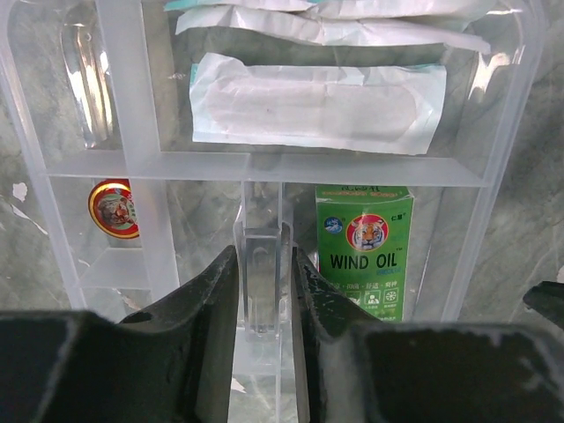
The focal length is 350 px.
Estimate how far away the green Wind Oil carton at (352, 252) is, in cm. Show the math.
Real span ≈ 3.3 cm
Edge pixels: (318, 251), (407, 254)
Span in pixels = sqrt((407 - 318)^2 + (254 - 251)^2) = 89 px
Distance = focal length * real span / span in pixels = 350 * 3.3 / 89 = 13.0 cm
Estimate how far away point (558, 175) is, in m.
0.135
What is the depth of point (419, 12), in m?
0.109
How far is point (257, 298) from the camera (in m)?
0.139
